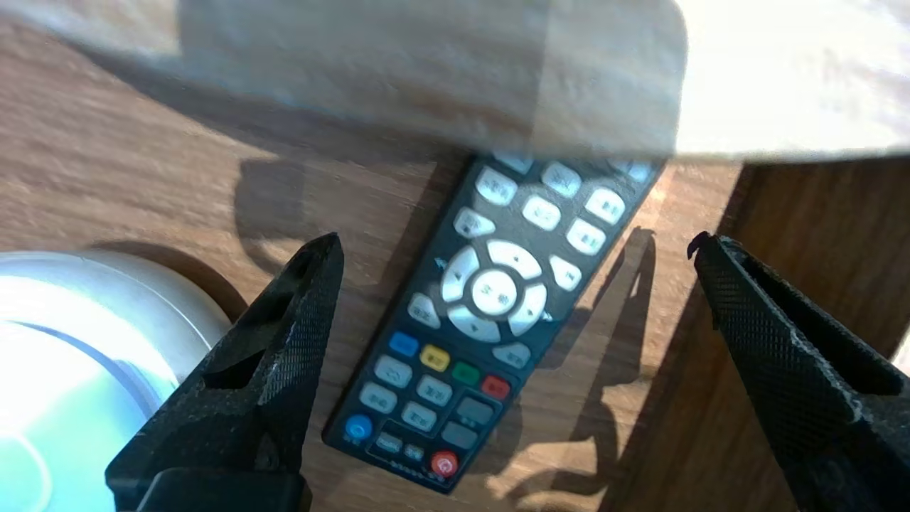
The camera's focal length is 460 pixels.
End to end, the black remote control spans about 11.2 cm.
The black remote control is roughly 4.6 cm across.
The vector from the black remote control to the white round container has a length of 10.0 cm.
